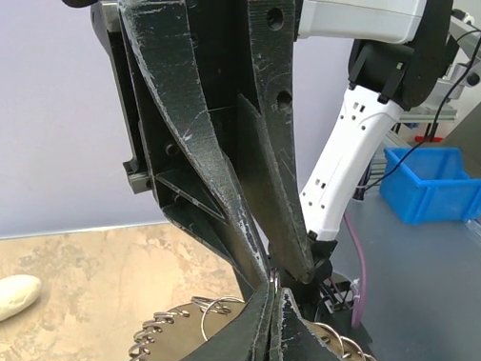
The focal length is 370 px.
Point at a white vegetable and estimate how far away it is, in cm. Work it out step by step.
Location: (10, 294)
Opposite edges: (3, 279), (16, 313)
Size in pixels = √((16 - 3)² + (313 - 279)²) = 36 px
True size ≈ 4.9 cm
Depth = focal length × true size / size in pixels = 370 × 4.9 / 36 = 50.4 cm
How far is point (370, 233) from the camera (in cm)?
77.2
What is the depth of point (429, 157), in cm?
87.9
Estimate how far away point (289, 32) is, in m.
0.156
